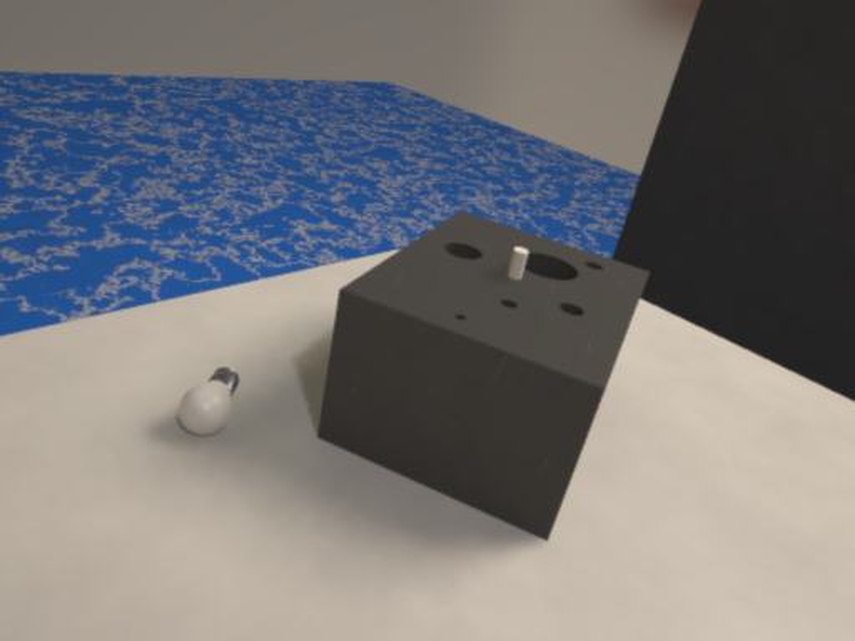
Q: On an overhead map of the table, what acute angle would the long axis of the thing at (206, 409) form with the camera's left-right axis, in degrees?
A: 84
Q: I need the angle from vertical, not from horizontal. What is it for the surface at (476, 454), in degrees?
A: 0
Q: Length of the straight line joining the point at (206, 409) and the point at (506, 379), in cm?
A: 12.1
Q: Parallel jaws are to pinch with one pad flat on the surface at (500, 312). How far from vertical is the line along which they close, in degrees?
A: 4
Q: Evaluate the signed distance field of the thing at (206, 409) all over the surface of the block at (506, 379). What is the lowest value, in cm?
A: 3.7
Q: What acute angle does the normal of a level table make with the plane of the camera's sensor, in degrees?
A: 27
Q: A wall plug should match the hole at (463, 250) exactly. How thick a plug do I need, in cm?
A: 1.9
